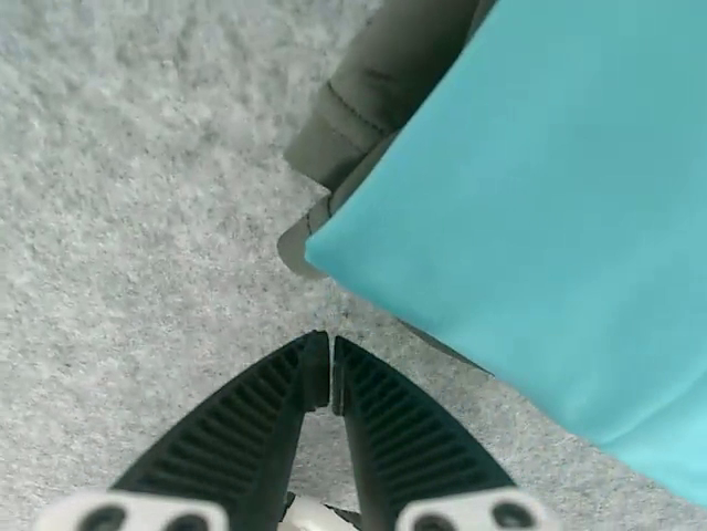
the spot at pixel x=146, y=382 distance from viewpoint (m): 0.227
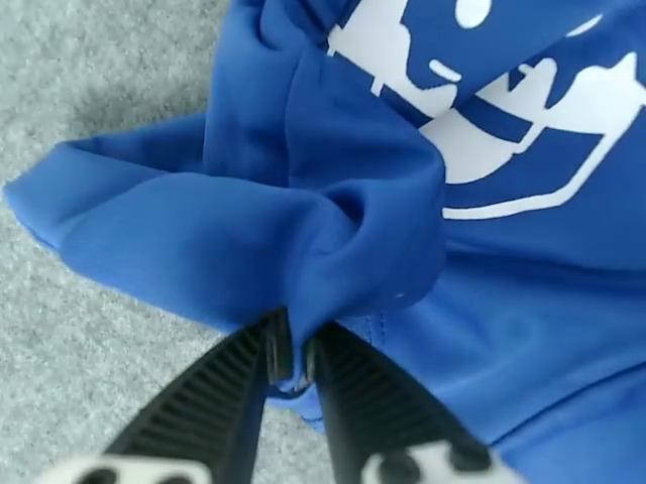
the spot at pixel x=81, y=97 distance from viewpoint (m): 0.174
